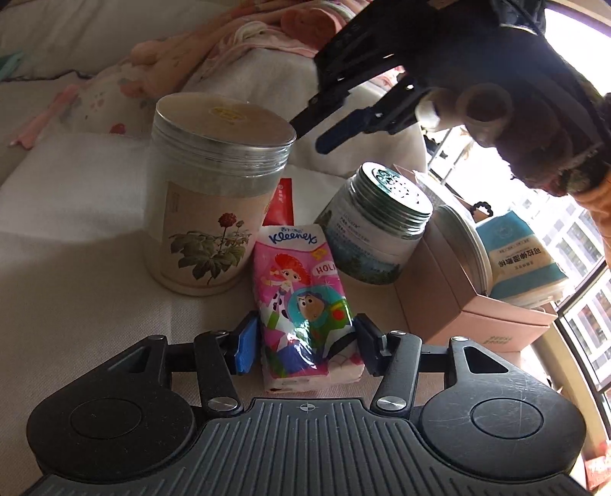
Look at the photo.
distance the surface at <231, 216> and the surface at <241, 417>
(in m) Roughly 0.096 metres in a straight line.
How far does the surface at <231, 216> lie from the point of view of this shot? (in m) About 0.132 metres from the camera.
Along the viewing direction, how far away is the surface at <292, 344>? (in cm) Around 12.6 centimetres.
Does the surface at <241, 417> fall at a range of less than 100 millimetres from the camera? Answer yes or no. Yes.
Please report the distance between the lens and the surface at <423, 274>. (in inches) I'd say 8.6 inches.
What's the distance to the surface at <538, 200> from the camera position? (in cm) Estimated at 160.3 centimetres.
